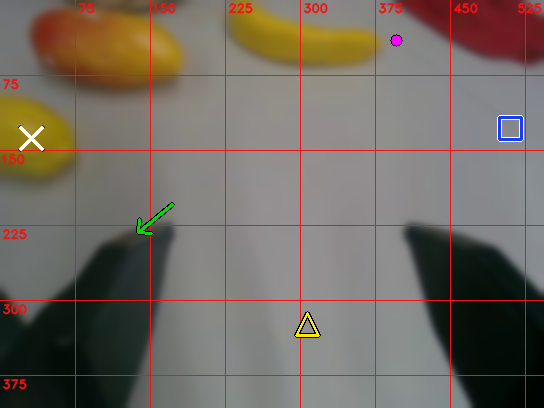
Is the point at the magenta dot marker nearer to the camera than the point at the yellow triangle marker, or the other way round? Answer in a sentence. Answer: I'd say the point at the yellow triangle marker.
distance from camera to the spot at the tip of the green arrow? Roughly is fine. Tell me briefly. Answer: Roughly 90 millimeters from the viewpoint.
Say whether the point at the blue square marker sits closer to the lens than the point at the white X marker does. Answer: no
